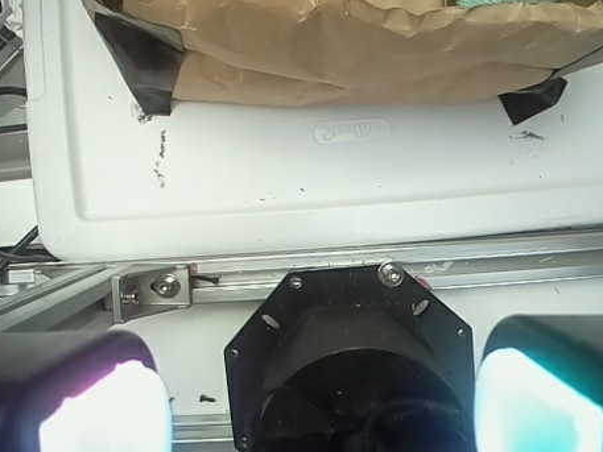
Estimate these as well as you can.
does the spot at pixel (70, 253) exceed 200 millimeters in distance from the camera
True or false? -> true
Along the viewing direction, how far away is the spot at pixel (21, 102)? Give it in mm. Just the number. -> 302
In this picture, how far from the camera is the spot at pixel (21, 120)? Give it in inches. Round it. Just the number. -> 12
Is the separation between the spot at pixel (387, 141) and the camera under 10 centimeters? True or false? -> false
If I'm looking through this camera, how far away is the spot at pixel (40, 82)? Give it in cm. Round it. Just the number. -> 29
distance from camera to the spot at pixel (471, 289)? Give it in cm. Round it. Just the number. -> 28
